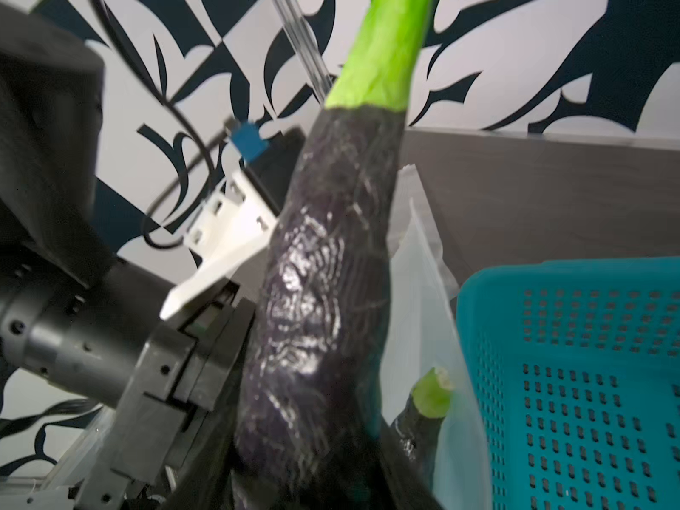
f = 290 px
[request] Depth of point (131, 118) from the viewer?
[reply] Roughly 45.7 cm.
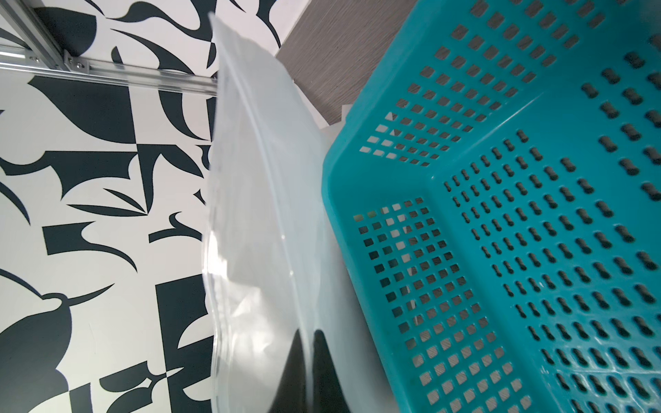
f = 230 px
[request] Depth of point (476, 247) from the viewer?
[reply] Roughly 20.1 cm.
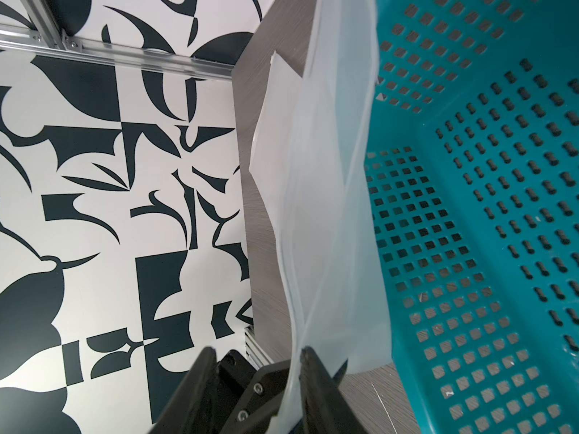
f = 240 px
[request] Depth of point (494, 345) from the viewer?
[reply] Roughly 19.3 cm.
